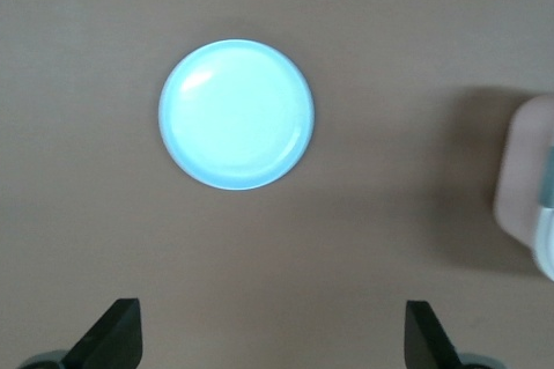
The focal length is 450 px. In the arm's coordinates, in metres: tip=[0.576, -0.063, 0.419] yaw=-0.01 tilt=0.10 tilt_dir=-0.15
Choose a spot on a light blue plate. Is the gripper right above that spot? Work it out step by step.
Light blue plate: at (236, 113)
Spot straight below the gripper: (260, 172)
Offset right in the image ≈ -0.027 m
Offset up in the image ≈ 0.076 m
Image right, in the arm's axes = (cos(yaw), sin(yaw)) = (cos(-0.01), sin(-0.01)) = (1.000, -0.010)
Image up, in the arm's axes = (-sin(yaw), cos(yaw)) = (0.010, 1.000)
Move = offset right × image right + offset up × image up = -0.027 × (1.000, -0.010) + 0.076 × (0.010, 1.000) = (-0.026, 0.076) m
New position = tip + move = (0.576, -0.063) + (-0.026, 0.076) = (0.550, 0.013) m
Distance to move = √((-0.026)² + 0.076²) = 0.080 m
Lined up (within 0.02 m)? 0.080 ≥ 0.02, so no
